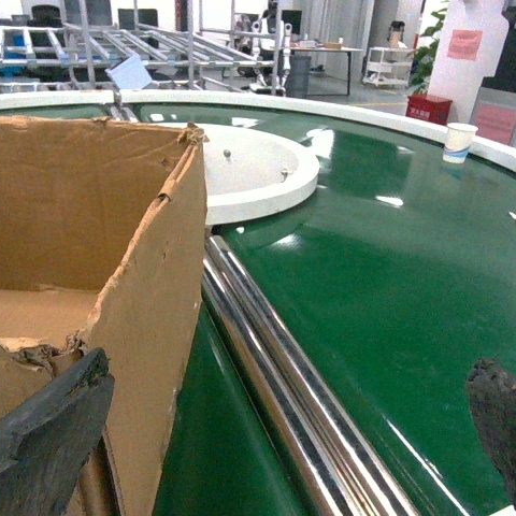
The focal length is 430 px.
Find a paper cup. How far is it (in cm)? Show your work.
Location: (458, 140)
Opposite edges: (456, 162), (462, 124)
Size in the image = √((462 − 456)² + (162 − 124)²) = 38 px
True size ≈ 9.9 cm
Distance from the camera = focal length × true size / size in the image = 430 × 9.9 / 38 = 112.0 cm
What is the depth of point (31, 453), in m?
0.071
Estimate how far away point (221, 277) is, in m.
0.564
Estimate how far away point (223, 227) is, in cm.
70.9
